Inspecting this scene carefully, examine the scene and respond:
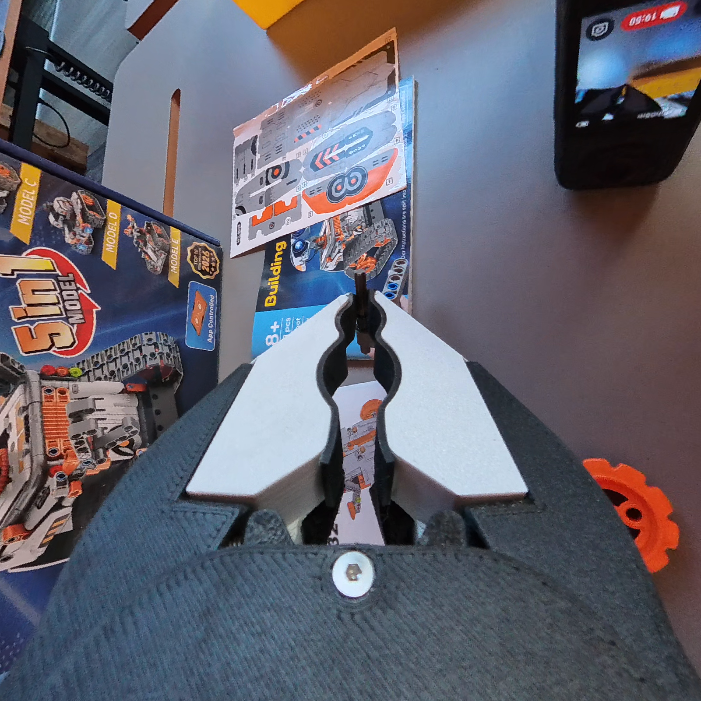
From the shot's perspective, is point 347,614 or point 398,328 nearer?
point 347,614

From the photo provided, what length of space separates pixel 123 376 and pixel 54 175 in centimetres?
12.6

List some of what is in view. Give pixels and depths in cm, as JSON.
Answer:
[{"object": "toy box", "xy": [58, 340], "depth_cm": 20.1}]

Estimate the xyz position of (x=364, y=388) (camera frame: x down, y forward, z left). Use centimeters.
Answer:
(2.1, 21.3, -0.9)

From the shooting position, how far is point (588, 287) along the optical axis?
154mm

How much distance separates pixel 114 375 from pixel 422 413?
0.702 feet

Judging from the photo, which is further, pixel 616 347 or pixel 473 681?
pixel 616 347

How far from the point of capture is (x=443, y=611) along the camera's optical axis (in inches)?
1.90

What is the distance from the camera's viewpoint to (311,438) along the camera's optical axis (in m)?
0.077

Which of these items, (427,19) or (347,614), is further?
(427,19)

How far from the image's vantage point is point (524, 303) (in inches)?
6.65

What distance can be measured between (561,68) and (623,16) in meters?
0.019

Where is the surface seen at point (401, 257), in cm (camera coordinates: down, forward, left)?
(-5.7, 20.7, -3.2)

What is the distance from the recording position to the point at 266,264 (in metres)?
0.273

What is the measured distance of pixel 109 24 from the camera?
2.720 m

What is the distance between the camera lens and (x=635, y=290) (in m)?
0.144

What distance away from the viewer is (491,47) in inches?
7.60

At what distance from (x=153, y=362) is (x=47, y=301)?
6.6 centimetres
